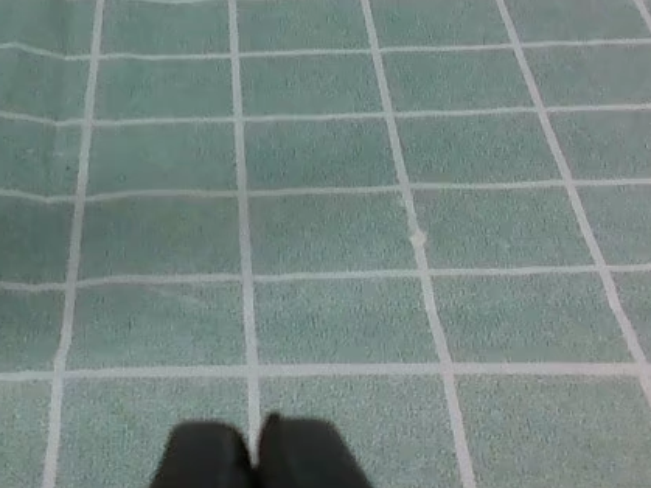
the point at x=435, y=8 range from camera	51.3 cm
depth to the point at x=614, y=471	33.9 cm
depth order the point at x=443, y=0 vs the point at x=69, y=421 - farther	the point at x=443, y=0
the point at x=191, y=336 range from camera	37.1 cm
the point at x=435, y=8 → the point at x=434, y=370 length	19.1 cm
